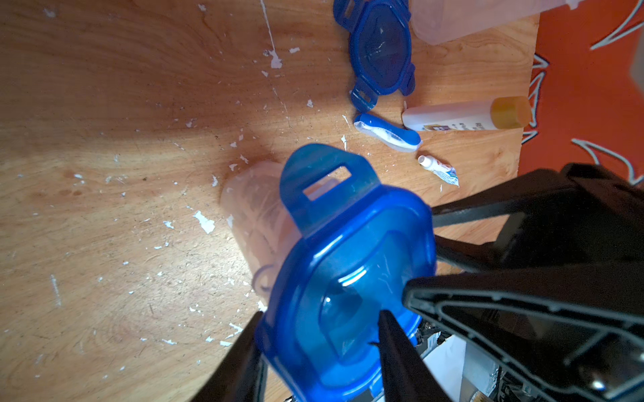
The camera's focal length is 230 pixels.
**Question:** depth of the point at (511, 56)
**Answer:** Around 40 centimetres.

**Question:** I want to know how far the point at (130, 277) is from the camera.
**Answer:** Roughly 17 centimetres from the viewpoint.

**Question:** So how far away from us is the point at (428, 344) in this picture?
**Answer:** Looks like 44 centimetres.

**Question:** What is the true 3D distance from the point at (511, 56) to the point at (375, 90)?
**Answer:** Estimated: 33 centimetres.

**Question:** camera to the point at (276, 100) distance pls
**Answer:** 20 centimetres.

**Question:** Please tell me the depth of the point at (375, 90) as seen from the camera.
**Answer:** It's 24 centimetres away.

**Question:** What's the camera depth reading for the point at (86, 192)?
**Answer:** Estimated at 14 centimetres.

